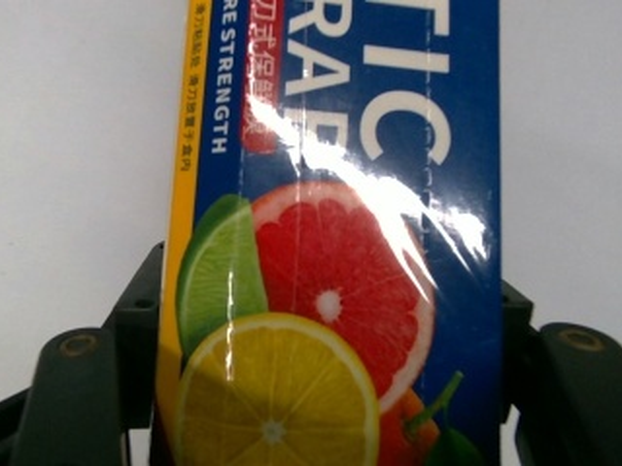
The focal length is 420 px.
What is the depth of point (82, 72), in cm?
19.7
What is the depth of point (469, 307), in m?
0.071
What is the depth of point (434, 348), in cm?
6.9
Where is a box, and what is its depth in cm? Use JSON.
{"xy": [331, 334], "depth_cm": 6.9}
